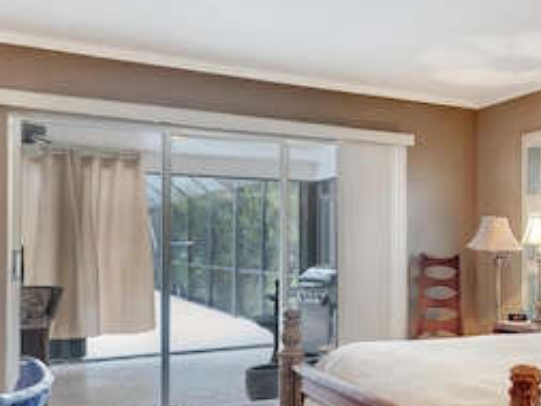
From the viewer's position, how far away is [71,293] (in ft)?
15.6

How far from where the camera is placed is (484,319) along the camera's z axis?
5.60m

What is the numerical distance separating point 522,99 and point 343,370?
337cm

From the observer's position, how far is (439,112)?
577 centimetres

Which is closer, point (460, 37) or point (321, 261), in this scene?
point (460, 37)

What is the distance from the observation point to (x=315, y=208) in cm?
531

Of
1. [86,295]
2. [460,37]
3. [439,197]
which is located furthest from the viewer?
[439,197]

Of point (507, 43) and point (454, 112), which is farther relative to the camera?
point (454, 112)

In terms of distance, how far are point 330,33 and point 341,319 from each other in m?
2.26

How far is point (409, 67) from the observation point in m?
4.77

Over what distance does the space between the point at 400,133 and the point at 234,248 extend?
1.69 m

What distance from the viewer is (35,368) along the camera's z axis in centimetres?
202

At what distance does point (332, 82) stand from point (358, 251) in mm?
1341

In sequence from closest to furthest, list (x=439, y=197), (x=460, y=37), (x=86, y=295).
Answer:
(x=460, y=37), (x=86, y=295), (x=439, y=197)

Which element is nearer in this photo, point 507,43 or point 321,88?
point 507,43

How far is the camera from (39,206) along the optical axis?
15.3 ft

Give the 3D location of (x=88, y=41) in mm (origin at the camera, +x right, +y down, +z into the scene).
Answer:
(-1094, -1001, 4577)

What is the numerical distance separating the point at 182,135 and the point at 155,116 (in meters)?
0.28

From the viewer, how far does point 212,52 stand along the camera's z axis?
15.3 ft

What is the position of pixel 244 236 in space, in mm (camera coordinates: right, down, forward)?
(-163, 260, 5189)

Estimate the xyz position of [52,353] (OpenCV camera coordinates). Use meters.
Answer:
(-1.39, 1.01, 4.70)

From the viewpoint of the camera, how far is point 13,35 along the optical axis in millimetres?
4512

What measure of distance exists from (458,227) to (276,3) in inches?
117
